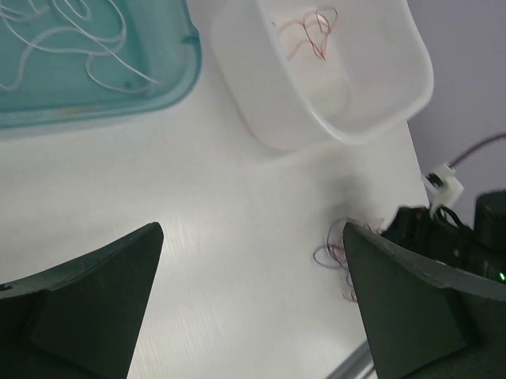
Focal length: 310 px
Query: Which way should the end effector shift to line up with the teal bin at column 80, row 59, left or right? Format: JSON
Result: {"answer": "left"}
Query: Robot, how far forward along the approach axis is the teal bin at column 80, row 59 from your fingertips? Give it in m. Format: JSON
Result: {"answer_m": 0.257}
